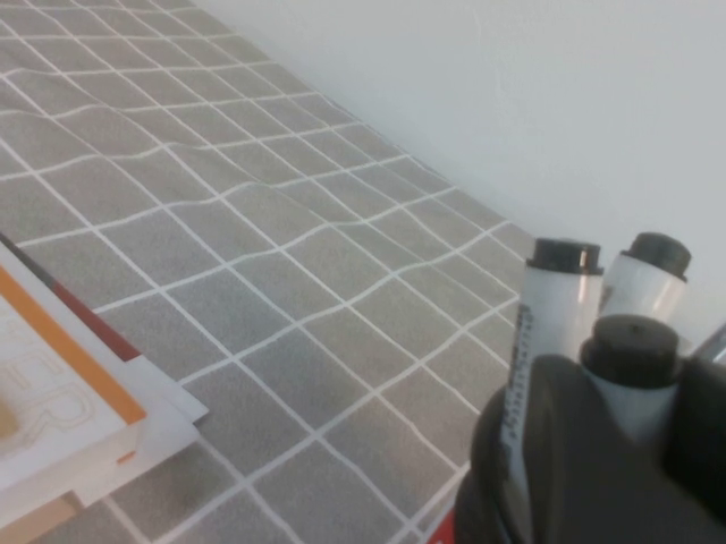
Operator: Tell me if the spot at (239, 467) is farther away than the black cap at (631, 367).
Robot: Yep.
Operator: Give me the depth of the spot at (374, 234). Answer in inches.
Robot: Approx. 16.2 inches.
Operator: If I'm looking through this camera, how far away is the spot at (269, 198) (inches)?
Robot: Approx. 15.7 inches.
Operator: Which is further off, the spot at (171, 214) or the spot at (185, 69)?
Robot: The spot at (185, 69).
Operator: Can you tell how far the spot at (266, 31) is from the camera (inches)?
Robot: Approx. 23.5 inches.
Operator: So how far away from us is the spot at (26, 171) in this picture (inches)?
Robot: Approx. 13.2 inches.
